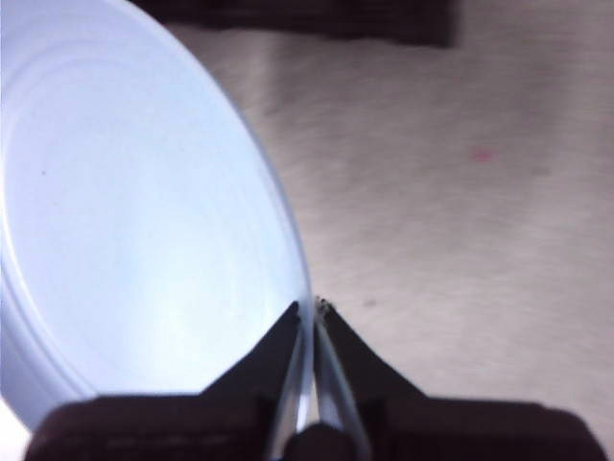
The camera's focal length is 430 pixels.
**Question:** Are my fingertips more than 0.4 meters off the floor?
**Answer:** No.

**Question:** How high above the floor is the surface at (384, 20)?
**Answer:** Approximately 0.022 meters.

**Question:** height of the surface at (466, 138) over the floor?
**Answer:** Approximately 0.000 meters.

